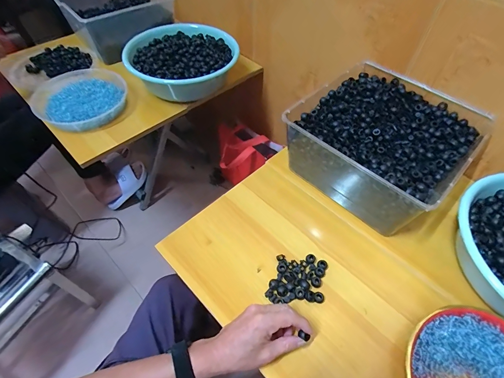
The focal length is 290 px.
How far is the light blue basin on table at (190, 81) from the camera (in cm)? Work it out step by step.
Opposite edges: (121, 58), (238, 58)
True span ≈ 32.1 cm
Span in pixels = 238 - 121 = 117 px
Depth = focal length * true span / span in pixels = 290 * 32.1 / 117 = 79.6 cm
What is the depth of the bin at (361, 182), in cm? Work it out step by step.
Opposite edges: (294, 103), (438, 206)
True span ≈ 36.3 cm
Span in pixels = sqrt((438 - 294)^2 + (206 - 103)^2) = 177 px
Depth = focal length * true span / span in pixels = 290 * 36.3 / 177 = 59.5 cm
